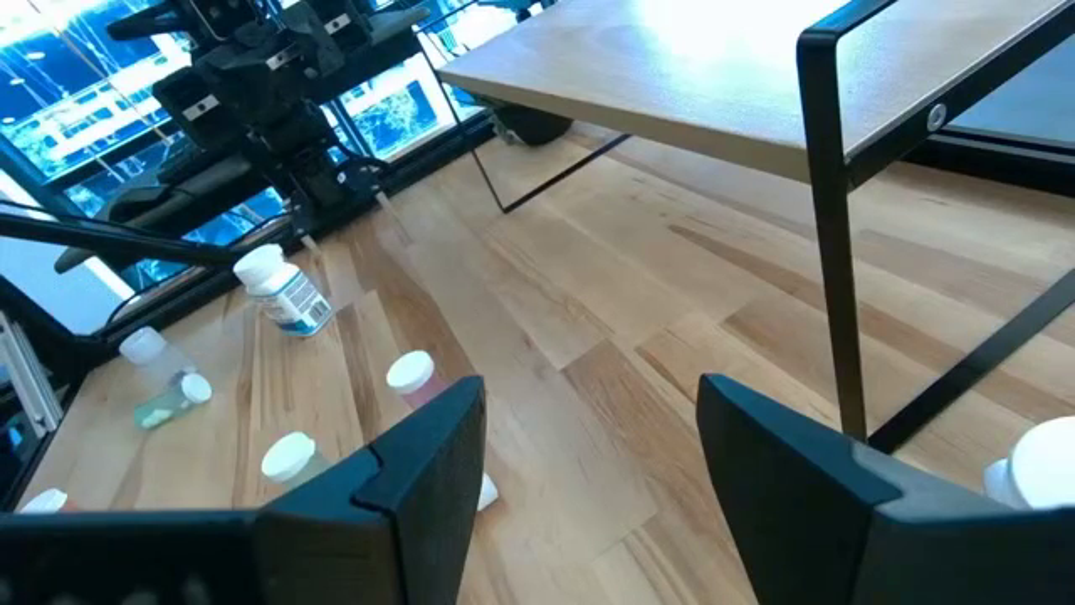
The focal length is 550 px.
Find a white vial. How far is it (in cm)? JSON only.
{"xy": [281, 288], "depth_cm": 47.0}
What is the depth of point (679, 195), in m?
0.454
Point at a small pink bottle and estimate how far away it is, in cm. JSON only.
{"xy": [412, 377], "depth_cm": 29.4}
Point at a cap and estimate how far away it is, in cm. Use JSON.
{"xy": [289, 454], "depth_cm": 28.5}
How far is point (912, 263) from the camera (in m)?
0.306
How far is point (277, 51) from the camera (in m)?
0.456
